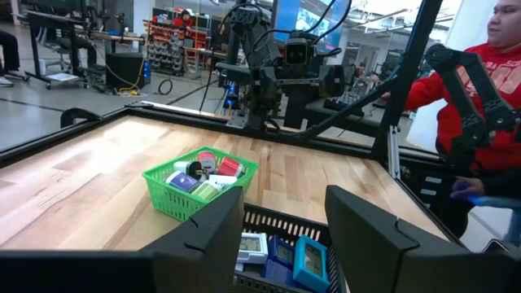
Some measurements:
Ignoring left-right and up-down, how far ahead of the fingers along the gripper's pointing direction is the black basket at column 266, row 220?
184mm
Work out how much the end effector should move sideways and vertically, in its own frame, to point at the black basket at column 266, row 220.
6mm left, 143mm down
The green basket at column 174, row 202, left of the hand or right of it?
left
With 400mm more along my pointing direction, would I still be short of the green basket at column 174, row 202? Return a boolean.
false
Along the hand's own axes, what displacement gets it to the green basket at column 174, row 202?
126mm left, 128mm down, 203mm forward
